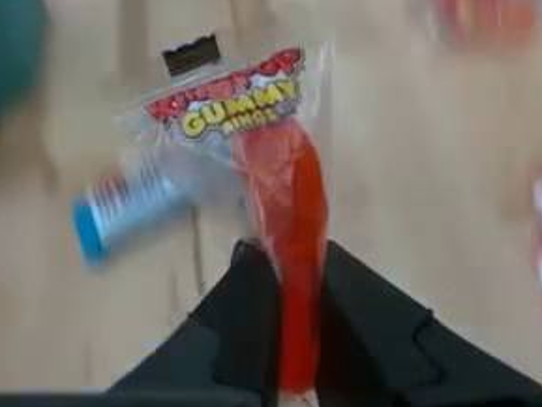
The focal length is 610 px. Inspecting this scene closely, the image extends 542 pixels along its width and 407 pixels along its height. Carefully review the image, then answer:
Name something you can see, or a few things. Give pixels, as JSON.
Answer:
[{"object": "packet", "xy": [240, 100]}]

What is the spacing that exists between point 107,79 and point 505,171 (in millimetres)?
230

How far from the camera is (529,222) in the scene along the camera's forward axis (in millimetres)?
264

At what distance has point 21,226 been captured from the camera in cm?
31.6

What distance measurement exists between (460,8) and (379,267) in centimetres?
16.1

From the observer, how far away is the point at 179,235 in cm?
29.4

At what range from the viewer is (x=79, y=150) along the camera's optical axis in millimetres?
336

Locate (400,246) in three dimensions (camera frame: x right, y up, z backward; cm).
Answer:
(5.6, -1.8, -26.9)

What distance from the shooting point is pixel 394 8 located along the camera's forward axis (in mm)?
349

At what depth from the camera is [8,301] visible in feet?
0.959

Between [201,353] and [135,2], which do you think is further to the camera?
[135,2]

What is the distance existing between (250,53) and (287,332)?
28.3 centimetres

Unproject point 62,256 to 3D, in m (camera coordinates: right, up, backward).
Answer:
(-0.104, -0.026, -0.300)

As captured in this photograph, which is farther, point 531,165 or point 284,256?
point 531,165

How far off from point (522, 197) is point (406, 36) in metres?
0.116

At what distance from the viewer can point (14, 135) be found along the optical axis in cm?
35.3

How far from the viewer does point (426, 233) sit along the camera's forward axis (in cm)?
27.0

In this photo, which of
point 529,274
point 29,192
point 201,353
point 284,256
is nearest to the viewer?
point 201,353
